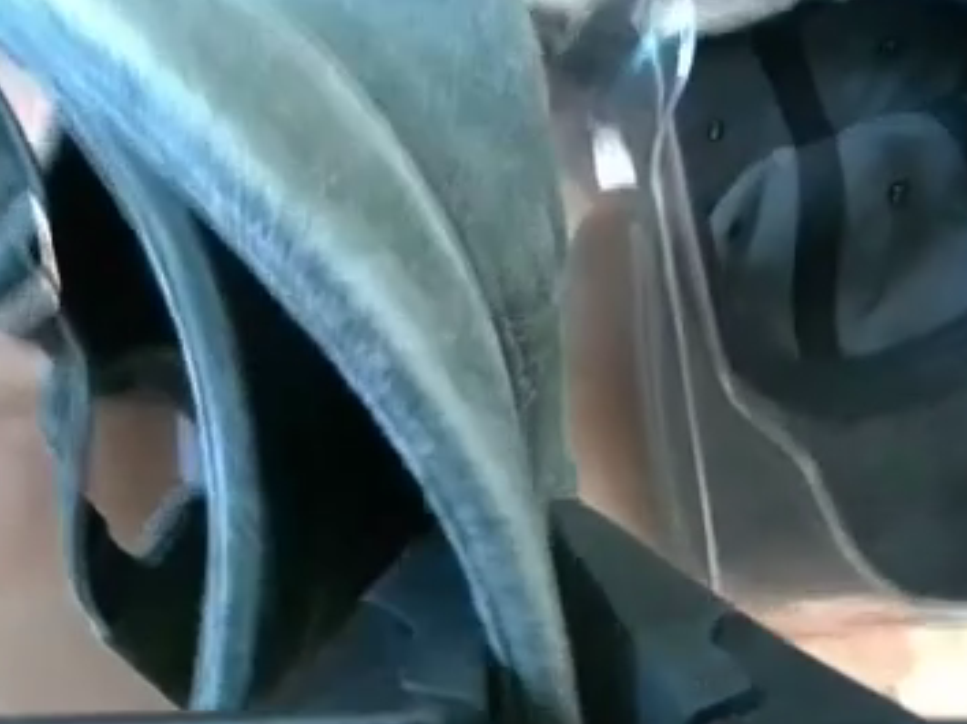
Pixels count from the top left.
Query: lateral offset of the dark hat at [941, 290] from the end effector's fingertips. (in mm) Answer in a sentence.
Result: The lateral shift required before the jaws line up with the dark hat at [941, 290] is 147mm to the right.
Query: Need depth of the dark hat at [941, 290] from the camera. (in mm) Answer in a sentence.
Result: The image puts the dark hat at [941, 290] at a depth of 284mm.
